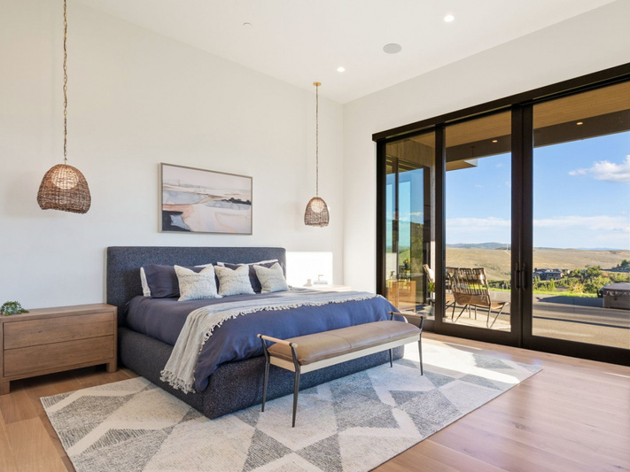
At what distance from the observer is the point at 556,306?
3911 mm

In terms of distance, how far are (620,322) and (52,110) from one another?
5661mm

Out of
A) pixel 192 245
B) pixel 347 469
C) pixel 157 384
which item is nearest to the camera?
pixel 347 469

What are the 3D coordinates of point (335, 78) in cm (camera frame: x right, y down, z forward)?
(32, -218, 560)

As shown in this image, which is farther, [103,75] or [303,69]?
[303,69]

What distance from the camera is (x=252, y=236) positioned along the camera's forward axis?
534cm

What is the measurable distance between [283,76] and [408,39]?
1.88 m

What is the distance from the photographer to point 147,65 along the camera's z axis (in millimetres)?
4598

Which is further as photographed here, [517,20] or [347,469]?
[517,20]

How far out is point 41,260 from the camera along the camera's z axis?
153 inches

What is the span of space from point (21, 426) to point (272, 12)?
3.96 metres

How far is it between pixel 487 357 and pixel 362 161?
137 inches

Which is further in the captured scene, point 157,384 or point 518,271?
point 518,271

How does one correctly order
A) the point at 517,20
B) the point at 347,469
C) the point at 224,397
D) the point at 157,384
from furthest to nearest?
the point at 517,20 > the point at 157,384 > the point at 224,397 > the point at 347,469

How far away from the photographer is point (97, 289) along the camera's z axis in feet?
13.7

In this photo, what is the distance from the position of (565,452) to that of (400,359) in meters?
2.00

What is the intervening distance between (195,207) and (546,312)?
13.5 ft

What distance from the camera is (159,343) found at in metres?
3.36

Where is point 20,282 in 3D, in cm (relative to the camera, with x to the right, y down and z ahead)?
(-249, 42, 379)

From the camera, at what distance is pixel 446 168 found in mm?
5066

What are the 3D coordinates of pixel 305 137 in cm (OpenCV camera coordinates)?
(-10, -144, 598)

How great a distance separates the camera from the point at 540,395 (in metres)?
2.72

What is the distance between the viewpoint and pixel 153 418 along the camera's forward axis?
269cm
